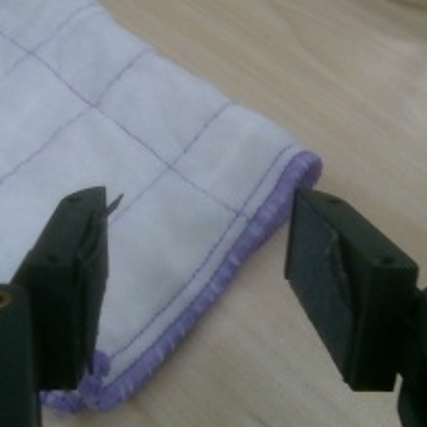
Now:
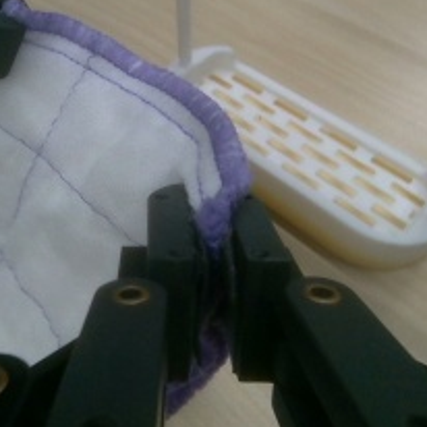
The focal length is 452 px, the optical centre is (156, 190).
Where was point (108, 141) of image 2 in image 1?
out of view
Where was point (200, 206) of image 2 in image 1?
out of view
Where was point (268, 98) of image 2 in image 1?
out of view
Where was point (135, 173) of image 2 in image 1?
out of view
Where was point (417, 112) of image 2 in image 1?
out of view
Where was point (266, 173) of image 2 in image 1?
out of view
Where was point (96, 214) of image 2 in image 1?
out of view
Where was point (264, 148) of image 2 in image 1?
out of view
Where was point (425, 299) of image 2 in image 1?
out of view
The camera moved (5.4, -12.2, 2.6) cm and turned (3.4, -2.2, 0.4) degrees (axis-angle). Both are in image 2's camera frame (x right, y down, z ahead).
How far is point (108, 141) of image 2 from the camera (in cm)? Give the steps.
Same point in image 1: out of view, so can't triangulate
Depth: about 11.9 cm
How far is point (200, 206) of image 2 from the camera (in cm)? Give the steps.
Same point in image 1: out of view, so can't triangulate
Depth: about 9.8 cm
